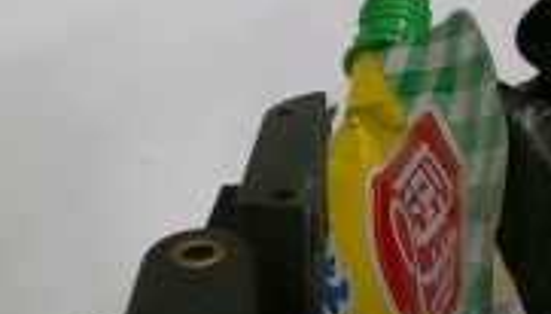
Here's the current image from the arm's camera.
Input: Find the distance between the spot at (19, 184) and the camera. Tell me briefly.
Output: That's 27.2 cm.
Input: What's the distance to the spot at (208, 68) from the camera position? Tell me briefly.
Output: 33.7 cm, roughly.
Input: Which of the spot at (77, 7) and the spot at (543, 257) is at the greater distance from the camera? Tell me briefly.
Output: The spot at (77, 7) is more distant.
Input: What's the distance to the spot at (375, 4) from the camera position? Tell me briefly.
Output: That's 14.5 cm.
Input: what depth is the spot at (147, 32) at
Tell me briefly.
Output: The spot at (147, 32) sits about 33.2 cm away.
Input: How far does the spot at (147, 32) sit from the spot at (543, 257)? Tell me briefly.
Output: Roughly 27.7 cm.
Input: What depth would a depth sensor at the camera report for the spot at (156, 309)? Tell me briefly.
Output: I'd say 6.6 cm.
